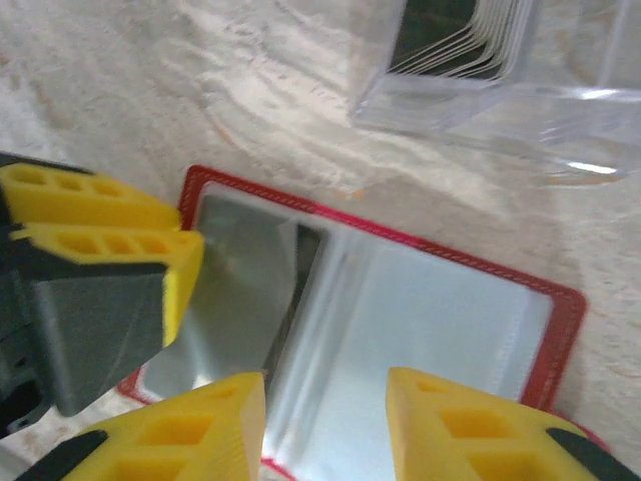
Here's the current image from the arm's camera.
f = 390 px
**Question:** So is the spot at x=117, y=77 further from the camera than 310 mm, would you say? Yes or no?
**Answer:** No

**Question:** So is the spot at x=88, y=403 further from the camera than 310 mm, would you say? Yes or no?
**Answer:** No

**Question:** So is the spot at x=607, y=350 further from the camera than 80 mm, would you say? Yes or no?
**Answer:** Yes

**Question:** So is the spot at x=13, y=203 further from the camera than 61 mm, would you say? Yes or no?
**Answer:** Yes

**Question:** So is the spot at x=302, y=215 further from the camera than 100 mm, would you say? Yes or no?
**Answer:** Yes

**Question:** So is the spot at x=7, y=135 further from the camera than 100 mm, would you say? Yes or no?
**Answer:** Yes

